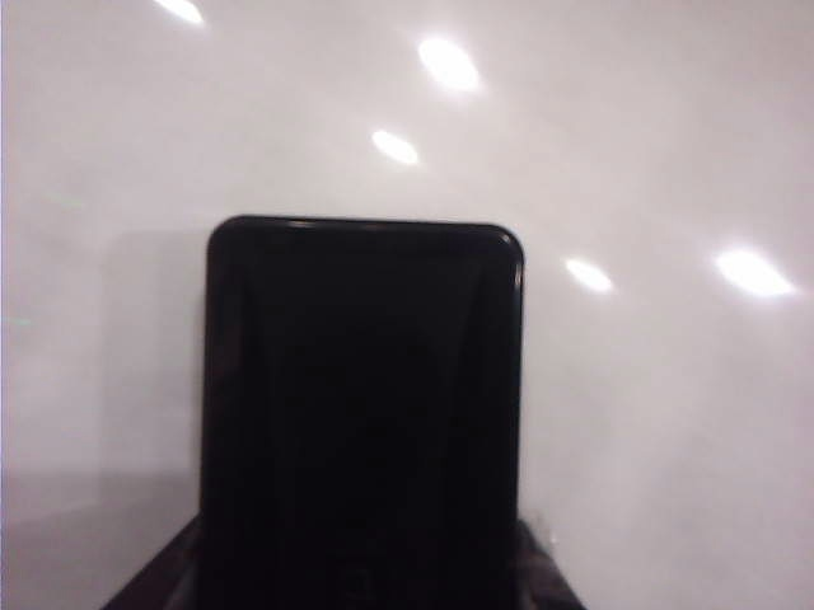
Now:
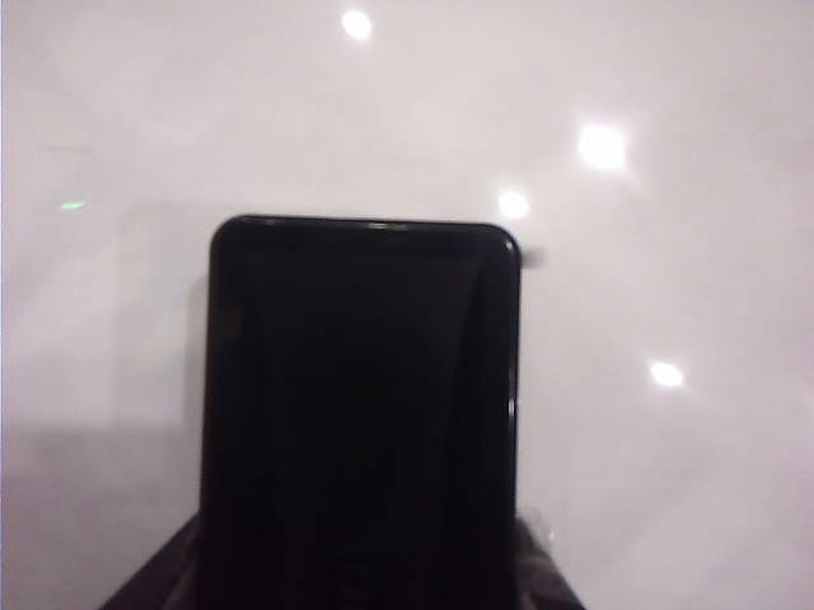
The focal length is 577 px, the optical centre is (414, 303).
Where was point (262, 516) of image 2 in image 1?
moved
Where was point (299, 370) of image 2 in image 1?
moved
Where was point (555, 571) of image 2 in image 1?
on the gripper
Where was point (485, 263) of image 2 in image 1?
moved
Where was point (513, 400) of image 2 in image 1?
moved
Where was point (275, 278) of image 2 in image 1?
moved
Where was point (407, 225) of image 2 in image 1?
moved
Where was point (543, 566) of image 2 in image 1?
on the gripper
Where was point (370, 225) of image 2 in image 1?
moved
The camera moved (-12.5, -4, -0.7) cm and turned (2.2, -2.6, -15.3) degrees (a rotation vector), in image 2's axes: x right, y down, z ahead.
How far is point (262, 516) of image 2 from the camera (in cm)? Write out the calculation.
In image 1: it moved, so can't triangulate
Depth ≈ 9.6 cm
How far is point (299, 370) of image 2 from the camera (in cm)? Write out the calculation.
In image 1: it moved, so can't triangulate
Depth ≈ 9.7 cm
